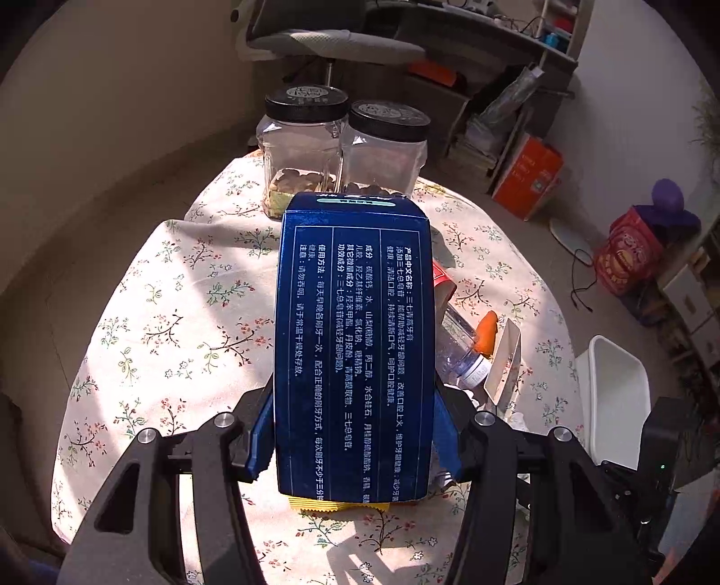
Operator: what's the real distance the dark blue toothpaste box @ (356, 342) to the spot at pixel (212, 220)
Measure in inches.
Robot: 12.6 inches
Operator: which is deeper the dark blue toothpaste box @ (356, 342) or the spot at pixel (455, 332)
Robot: the spot at pixel (455, 332)
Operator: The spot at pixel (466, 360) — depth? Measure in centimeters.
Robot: 23.3 centimeters or so.
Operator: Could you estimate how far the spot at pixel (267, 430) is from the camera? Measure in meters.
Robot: 0.081 meters.
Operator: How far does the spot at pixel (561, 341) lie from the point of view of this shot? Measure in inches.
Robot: About 12.0 inches.
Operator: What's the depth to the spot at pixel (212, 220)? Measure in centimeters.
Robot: The depth is 32.1 centimeters.
